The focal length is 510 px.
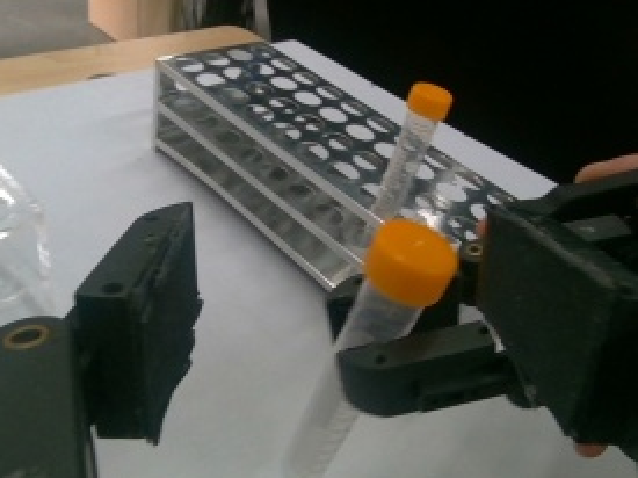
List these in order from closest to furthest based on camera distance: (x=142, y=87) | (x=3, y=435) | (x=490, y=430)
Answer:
(x=3, y=435) < (x=490, y=430) < (x=142, y=87)

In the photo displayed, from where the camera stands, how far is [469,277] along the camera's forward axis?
0.17m

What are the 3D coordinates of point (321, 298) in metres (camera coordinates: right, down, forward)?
(0.001, 0.036, 0.310)

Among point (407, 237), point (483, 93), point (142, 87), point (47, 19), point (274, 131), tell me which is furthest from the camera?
point (47, 19)

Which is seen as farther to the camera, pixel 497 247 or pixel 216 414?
pixel 216 414

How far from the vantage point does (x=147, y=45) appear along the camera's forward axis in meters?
0.56

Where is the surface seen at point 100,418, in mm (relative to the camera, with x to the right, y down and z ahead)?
(-34, 28, 77)

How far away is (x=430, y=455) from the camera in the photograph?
0.25 meters

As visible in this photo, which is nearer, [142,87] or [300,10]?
[142,87]

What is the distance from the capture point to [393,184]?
283 millimetres

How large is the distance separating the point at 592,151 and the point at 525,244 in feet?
3.43

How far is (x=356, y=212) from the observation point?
0.27 m

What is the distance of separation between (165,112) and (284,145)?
111mm

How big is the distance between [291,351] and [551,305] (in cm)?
20.6

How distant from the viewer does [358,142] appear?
31.0 cm

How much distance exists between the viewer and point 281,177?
314 mm

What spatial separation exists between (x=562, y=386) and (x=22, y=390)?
0.254 ft

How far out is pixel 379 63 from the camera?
1.26 metres

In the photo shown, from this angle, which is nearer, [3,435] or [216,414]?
[3,435]

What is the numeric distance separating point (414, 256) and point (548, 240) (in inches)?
1.52

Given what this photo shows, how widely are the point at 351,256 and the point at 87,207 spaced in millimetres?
173

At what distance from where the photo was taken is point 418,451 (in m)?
0.25

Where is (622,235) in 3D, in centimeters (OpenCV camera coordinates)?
(9.0, -0.1, 15.4)
